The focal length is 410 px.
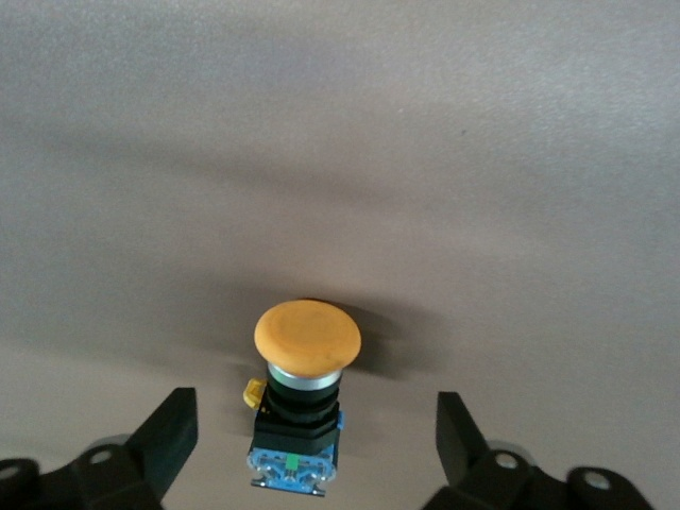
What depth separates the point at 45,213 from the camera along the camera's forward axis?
15.9 cm

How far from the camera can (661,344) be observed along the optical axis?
0.165 metres

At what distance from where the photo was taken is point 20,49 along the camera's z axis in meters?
0.136

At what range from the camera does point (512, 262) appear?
0.509ft

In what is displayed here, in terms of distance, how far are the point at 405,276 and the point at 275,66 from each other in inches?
3.45

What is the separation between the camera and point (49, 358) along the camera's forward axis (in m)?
0.188

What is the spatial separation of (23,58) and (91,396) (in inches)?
5.76

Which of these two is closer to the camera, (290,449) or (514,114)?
(514,114)

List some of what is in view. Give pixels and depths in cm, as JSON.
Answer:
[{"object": "button", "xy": [307, 337], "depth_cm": 14.7}]

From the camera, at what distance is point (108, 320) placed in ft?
0.583

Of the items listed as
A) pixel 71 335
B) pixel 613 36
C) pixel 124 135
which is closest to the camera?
pixel 613 36

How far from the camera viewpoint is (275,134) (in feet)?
0.466

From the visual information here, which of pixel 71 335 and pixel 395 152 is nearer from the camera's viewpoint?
pixel 395 152

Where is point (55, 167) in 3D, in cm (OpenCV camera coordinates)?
(-10.7, -3.4, 15.2)

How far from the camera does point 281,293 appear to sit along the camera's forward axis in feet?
0.549

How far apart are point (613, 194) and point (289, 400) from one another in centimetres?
13.8

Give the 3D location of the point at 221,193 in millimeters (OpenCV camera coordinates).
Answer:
(-45, -24, 152)

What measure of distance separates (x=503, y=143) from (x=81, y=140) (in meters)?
0.149
